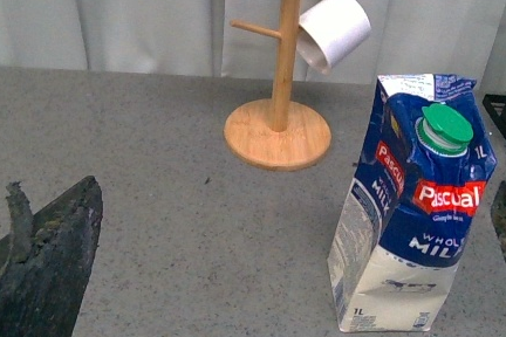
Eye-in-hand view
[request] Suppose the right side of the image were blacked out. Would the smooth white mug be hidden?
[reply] yes
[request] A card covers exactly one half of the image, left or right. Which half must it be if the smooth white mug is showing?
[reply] left
